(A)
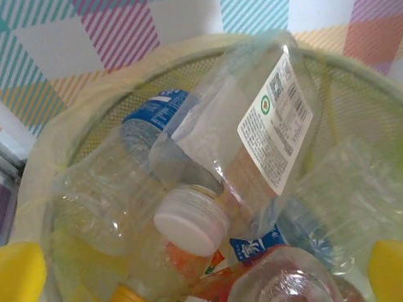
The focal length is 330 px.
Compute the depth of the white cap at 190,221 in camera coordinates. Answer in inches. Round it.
7
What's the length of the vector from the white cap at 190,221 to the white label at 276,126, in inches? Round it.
4
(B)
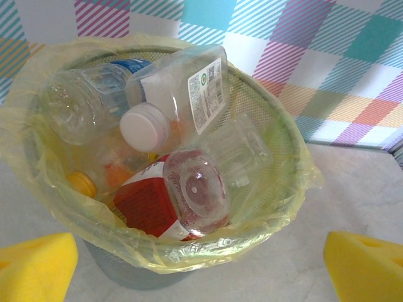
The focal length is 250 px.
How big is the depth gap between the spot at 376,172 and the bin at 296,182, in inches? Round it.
19
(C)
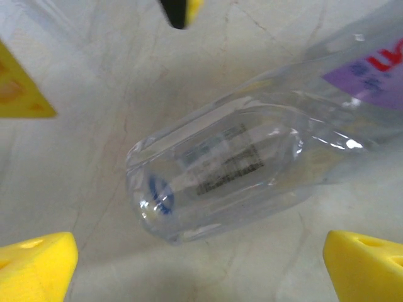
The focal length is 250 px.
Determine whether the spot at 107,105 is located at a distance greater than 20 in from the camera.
no
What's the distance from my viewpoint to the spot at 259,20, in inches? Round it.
7
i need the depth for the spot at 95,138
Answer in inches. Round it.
8
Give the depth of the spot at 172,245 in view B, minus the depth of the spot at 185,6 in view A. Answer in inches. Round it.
-9
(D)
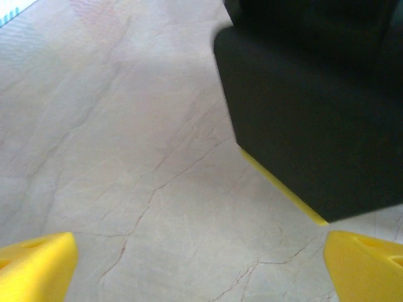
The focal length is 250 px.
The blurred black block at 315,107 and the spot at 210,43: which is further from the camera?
spot at 210,43
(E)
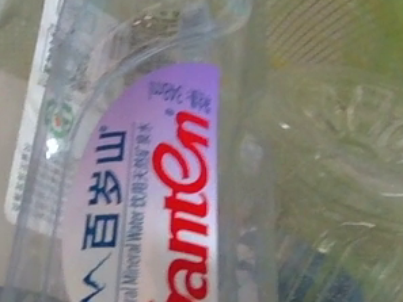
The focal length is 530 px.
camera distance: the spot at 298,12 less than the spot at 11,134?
no
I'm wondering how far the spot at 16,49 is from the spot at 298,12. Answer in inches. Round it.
4
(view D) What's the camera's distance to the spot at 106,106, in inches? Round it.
10
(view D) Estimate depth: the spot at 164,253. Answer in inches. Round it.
6
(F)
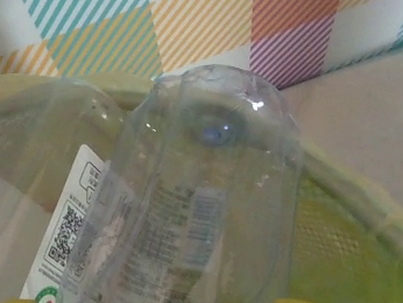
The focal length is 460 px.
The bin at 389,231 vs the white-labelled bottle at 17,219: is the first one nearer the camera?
no
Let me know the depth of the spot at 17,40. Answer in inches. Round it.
13
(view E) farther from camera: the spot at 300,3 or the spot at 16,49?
spot at 300,3
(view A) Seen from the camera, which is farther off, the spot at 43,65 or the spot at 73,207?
spot at 43,65
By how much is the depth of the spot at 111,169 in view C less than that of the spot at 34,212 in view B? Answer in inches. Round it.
10
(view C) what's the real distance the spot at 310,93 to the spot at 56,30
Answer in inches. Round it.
12
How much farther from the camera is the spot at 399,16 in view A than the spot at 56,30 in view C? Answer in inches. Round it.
5
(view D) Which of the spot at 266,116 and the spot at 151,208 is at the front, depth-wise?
spot at 266,116
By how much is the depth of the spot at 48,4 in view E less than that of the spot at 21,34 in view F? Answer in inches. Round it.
6
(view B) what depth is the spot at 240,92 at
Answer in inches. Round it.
13
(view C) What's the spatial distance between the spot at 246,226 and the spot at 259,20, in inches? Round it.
6
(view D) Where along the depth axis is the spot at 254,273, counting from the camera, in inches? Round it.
6
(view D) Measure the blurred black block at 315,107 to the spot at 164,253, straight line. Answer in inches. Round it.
6
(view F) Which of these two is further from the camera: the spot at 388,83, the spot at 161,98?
spot at 388,83
